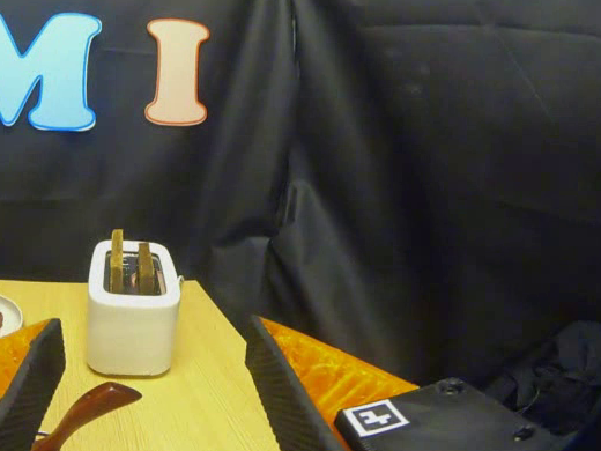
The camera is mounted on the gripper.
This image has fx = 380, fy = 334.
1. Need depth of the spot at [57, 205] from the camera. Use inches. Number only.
28.5
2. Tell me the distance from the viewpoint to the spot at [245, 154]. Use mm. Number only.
1004
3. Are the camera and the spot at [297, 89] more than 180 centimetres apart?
nope
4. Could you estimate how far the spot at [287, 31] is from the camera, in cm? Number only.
96.9
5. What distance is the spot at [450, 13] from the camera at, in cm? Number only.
70.2
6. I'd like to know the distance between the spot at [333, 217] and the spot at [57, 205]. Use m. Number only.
0.687
